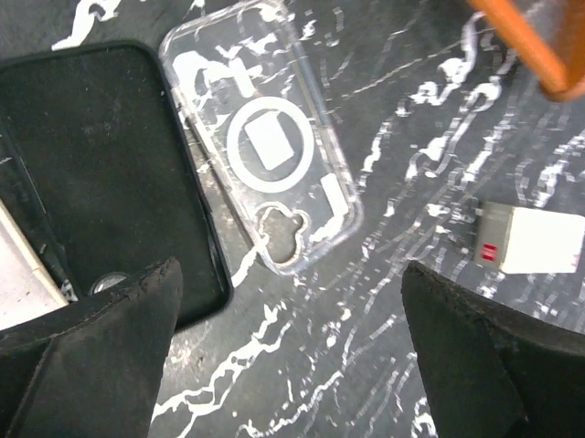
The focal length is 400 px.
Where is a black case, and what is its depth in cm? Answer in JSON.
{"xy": [82, 104], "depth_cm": 18.4}
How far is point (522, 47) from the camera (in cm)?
27.7
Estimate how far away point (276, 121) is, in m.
0.236
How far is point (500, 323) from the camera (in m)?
0.085
